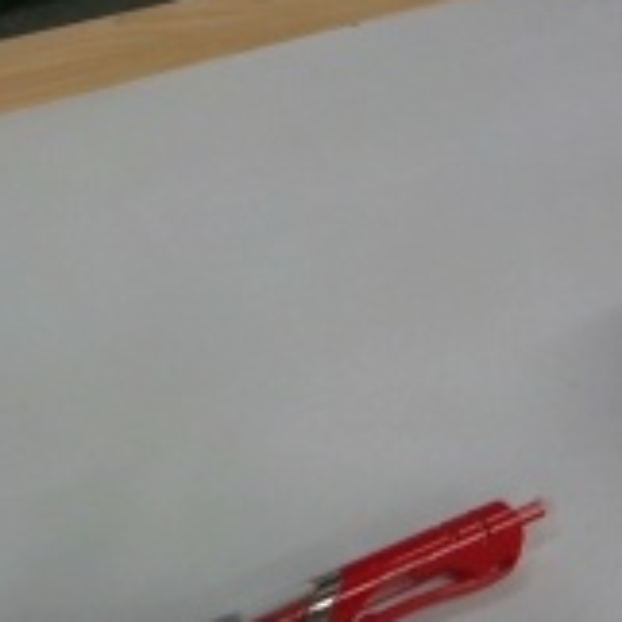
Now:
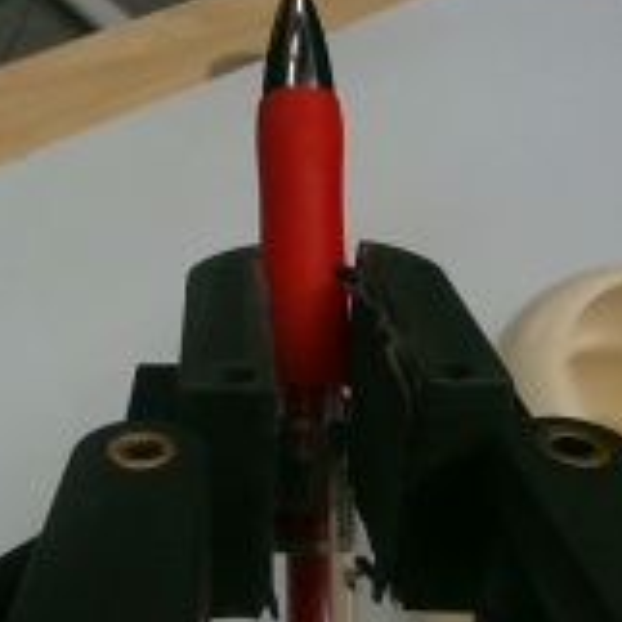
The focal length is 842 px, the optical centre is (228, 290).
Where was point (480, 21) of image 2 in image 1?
out of view
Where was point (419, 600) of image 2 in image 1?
on the gripper
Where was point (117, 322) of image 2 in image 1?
[454, 157]
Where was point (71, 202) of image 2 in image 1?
[403, 61]
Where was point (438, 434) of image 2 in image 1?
on the gripper
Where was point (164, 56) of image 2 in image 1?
out of view
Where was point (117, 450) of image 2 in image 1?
on the gripper
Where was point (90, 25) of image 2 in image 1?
hidden
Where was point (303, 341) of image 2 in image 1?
moved
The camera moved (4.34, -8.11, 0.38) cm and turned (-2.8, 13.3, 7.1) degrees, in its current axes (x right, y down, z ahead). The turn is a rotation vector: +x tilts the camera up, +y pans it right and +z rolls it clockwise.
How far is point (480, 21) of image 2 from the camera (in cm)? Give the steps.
In image 1: out of view, so can't triangulate
Depth by eye ≈ 48.7 cm
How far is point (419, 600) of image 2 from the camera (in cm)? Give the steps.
In image 1: it moves with the camera, so can't triangulate
Depth by eye ≈ 8.0 cm
